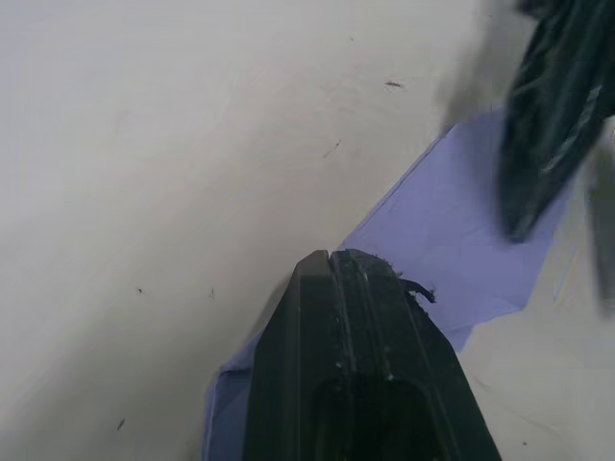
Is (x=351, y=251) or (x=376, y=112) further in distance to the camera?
(x=376, y=112)

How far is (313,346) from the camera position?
6.0 cm

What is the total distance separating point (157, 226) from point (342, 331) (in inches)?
2.57

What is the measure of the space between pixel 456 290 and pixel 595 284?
50 mm

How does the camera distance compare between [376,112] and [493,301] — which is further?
[376,112]

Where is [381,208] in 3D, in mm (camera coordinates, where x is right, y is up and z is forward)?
(21, 6, 109)

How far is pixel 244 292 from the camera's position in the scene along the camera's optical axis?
0.098 m

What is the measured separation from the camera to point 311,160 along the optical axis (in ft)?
0.393

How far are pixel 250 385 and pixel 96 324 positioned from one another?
4.9 centimetres

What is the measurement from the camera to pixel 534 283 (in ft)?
0.332

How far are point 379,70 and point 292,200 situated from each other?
0.067 meters

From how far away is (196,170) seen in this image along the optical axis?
11.3 centimetres

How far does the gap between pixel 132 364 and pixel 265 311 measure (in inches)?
1.29

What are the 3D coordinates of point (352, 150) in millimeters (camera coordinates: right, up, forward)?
(14, 26, 124)

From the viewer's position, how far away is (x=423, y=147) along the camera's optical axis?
0.418ft

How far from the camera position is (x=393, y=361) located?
5.9 cm

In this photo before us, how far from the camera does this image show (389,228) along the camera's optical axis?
0.349ft

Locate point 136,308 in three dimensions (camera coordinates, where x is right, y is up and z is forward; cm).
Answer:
(-4.2, -1.9, 9.3)

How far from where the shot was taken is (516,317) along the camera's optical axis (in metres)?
0.096

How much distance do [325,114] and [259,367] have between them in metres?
0.091

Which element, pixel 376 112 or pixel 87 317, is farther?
pixel 376 112
